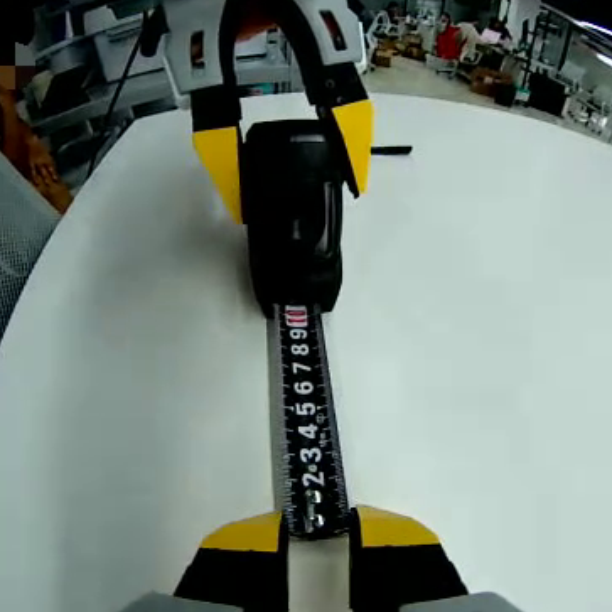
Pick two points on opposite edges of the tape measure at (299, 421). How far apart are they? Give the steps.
Real size: about 2.1 cm
Endpoints: (280, 423), (334, 420)
Size in the image = sqrt((334 - 280)^2 + (423 - 420)^2) = 54 px
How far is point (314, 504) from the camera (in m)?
0.119
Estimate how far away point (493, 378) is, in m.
0.165
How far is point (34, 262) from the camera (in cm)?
22.9
